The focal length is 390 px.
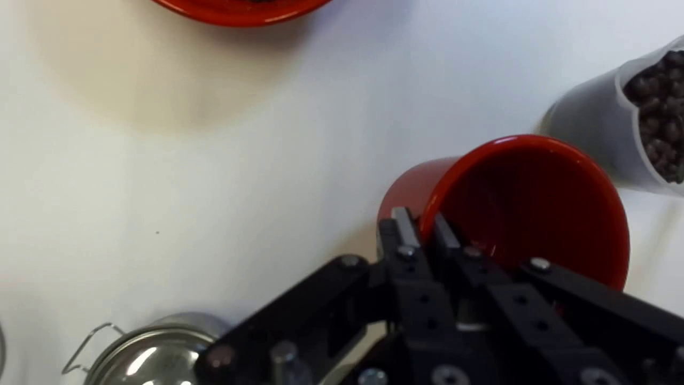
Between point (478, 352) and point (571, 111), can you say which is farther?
point (571, 111)

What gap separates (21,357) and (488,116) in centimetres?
35.1

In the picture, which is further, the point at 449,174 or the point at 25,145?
the point at 25,145

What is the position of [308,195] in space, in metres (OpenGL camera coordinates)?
(-0.023, -0.001, -0.263)

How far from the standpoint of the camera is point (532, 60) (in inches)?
10.45

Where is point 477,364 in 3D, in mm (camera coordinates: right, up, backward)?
(28, -36, -82)

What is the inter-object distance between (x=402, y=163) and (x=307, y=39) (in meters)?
0.103

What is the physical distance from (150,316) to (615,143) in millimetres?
293

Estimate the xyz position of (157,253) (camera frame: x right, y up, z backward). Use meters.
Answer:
(-0.123, -0.039, -0.261)

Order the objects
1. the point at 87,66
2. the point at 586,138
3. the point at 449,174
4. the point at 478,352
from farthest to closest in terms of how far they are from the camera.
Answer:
the point at 87,66
the point at 586,138
the point at 449,174
the point at 478,352

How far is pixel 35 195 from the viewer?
255 millimetres

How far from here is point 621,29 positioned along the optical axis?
267mm

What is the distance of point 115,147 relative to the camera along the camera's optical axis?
0.255 metres

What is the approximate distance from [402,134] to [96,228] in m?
0.212

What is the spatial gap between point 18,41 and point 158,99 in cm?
9.3

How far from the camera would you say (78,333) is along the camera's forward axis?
0.858ft

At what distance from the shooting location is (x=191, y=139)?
0.257 metres

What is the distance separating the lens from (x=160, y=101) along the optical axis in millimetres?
255

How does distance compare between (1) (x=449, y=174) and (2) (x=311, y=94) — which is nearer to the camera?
(1) (x=449, y=174)

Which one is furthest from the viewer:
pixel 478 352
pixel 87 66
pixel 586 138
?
pixel 87 66

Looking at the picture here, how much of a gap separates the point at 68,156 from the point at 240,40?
13.4cm

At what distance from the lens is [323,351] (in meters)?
0.108

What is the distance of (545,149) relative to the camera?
162 millimetres
